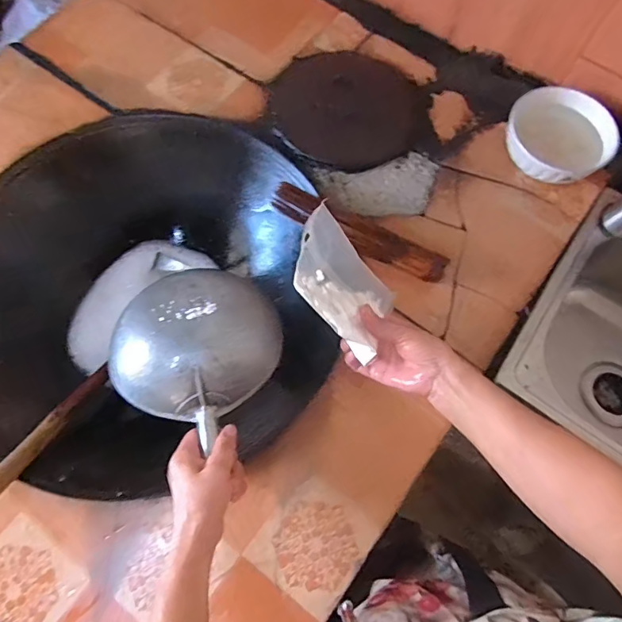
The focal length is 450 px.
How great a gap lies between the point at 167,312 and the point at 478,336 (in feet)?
1.330

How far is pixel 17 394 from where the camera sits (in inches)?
24.78

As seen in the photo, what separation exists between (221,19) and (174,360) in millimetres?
629

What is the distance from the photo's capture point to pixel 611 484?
1.227 feet

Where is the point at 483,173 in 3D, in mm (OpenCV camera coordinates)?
(270, -216, 708)

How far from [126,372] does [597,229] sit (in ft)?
2.229

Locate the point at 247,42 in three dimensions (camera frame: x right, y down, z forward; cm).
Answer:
(-10.9, -46.0, 77.5)

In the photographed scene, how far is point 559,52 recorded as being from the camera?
2.259 ft

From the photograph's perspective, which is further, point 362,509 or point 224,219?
point 224,219

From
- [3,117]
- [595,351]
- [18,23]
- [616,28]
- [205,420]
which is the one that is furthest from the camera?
[18,23]

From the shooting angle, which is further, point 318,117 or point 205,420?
point 318,117

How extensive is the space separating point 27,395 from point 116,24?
612mm

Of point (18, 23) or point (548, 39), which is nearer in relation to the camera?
point (548, 39)

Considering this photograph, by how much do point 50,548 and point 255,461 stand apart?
9.96 inches

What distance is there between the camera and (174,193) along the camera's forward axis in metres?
0.718

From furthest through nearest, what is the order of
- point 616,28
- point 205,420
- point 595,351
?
1. point 595,351
2. point 616,28
3. point 205,420

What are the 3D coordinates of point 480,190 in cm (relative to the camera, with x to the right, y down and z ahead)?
(26.0, -18.6, 69.5)

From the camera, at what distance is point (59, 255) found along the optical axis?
0.680 metres

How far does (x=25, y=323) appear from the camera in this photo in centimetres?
64.9

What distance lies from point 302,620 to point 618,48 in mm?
854

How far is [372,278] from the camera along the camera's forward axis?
1.792 ft

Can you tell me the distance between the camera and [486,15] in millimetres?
716

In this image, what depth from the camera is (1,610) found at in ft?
1.649
